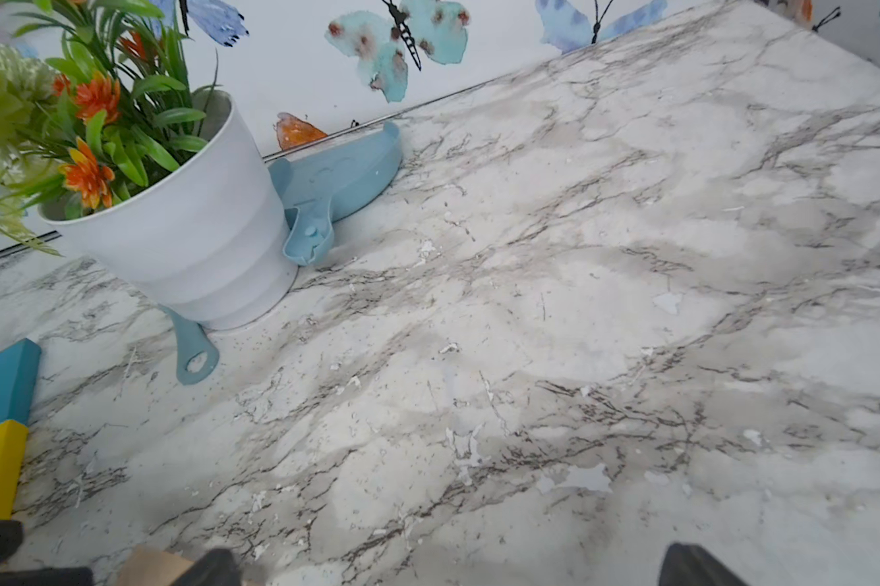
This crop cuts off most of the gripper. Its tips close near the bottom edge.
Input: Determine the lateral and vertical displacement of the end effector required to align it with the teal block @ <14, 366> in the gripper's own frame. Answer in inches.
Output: Left by 13.4 in / down by 3.8 in.
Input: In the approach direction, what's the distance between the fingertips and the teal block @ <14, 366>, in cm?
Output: Approx. 23.3 cm.
